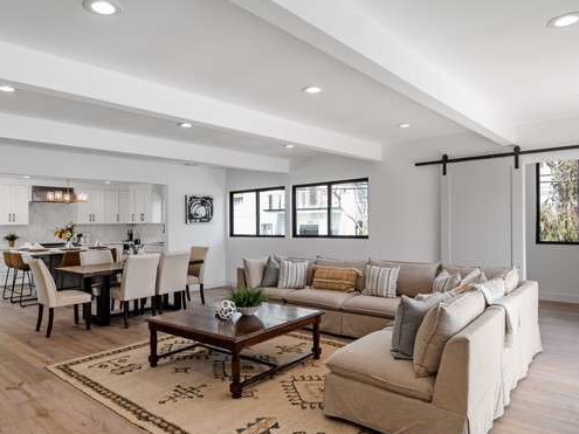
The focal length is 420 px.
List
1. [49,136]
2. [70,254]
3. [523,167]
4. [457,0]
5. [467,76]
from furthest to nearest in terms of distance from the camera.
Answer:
[70,254]
[523,167]
[49,136]
[467,76]
[457,0]

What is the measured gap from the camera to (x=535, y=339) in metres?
4.02

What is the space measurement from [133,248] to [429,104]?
191 inches

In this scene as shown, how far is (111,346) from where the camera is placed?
422 cm

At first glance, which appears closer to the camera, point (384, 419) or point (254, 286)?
point (384, 419)

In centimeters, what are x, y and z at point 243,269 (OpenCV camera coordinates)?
(-62, 71, 558)

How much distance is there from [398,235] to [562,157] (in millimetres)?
2220

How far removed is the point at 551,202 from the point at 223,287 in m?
5.98

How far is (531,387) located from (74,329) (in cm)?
476

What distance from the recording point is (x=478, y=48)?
3058mm

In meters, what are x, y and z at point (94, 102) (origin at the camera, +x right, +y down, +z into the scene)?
(-1.53, -0.90, 3.18)

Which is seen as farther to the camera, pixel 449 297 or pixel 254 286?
pixel 254 286

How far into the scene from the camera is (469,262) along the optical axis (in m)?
5.74

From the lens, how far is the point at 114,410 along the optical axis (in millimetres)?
2779

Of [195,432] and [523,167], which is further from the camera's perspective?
[523,167]

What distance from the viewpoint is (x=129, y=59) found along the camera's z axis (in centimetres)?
295

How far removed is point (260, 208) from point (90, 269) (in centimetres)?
380

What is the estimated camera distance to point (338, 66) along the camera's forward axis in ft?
10.6

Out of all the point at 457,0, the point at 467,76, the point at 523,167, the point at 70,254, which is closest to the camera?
the point at 457,0

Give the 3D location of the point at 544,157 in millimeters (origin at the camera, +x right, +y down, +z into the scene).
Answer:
(3061, -714, 5280)

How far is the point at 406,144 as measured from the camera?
20.7 ft

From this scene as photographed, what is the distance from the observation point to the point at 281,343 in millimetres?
4379

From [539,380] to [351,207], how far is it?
13.2ft
